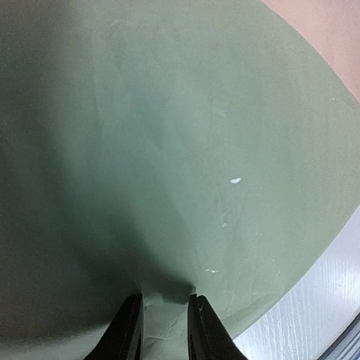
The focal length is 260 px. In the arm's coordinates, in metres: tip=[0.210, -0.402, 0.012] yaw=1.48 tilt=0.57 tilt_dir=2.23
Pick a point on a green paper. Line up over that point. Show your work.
Green paper: at (198, 150)
Going straight down, the gripper lands at: (158, 291)
Offset right in the picture ~ 0.016 m
Offset up in the picture ~ 0.062 m
Picture right, in the arm's axes = (cos(yaw), sin(yaw)) = (cos(1.48), sin(1.48)) = (0.091, 0.996)
Picture up, in the arm's axes = (-sin(yaw), cos(yaw)) = (-0.996, 0.091)
Move = offset right * picture right + offset up * picture up = 0.016 * (0.091, 0.996) + 0.062 * (-0.996, 0.091) = (-0.060, 0.022) m
New position = tip + move = (0.210, -0.402) + (-0.060, 0.022) = (0.150, -0.380) m
Length of the move = sqrt((-0.060)**2 + 0.022**2) = 0.064 m
Lined up before moving (within 0.02 m)? 0.064 >= 0.02, so no
